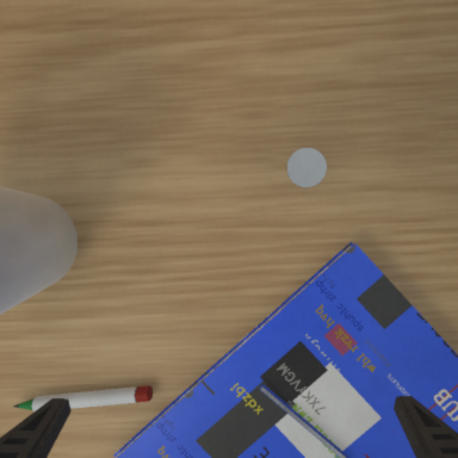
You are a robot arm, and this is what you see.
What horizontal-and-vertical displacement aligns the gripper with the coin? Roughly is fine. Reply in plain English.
Shift 41mm to the right and 53mm up.
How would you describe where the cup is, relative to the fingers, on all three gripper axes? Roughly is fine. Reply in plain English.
I'd say 95mm to the left, 36mm up and 44mm forward.
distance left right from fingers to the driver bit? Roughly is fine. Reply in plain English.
I'd say 37mm to the right.
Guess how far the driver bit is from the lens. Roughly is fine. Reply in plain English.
Roughly 208mm.
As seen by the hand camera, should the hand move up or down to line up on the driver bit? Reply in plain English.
Go down to aim at the driver bit.
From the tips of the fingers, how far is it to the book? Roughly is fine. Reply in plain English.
The fingertips are 106mm from the book.
